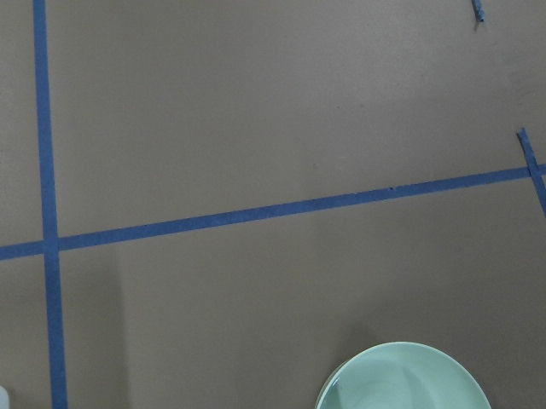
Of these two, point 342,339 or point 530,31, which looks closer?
point 342,339

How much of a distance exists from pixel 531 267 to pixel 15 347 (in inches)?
15.55

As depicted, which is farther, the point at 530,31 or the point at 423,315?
the point at 530,31

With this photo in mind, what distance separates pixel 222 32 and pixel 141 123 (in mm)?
110

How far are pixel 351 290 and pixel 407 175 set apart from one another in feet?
0.356

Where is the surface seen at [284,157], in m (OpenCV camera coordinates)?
(0.009, -0.041, 0.325)

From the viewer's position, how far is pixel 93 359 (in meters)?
0.271

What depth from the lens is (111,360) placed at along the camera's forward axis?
27.3cm

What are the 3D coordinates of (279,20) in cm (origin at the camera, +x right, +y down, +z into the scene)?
(0.5, -16.8, 35.8)

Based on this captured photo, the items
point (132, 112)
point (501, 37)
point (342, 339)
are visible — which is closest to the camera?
point (342, 339)

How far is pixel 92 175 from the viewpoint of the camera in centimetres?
30.3

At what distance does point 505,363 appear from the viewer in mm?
304

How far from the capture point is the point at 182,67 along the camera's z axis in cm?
33.4

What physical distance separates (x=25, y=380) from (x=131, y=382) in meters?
0.070

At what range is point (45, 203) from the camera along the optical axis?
0.294 m

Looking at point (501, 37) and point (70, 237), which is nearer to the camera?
point (70, 237)

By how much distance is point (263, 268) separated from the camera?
0.301 m

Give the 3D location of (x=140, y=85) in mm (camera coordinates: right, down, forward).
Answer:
(-109, -100, 326)

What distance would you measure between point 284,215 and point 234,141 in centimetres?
7.4

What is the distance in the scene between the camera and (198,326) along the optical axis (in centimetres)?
28.5

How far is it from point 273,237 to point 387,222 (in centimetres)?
9.4

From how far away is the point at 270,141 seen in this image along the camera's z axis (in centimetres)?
32.7

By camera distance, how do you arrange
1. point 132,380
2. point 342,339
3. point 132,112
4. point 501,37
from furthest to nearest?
point 501,37
point 132,112
point 342,339
point 132,380
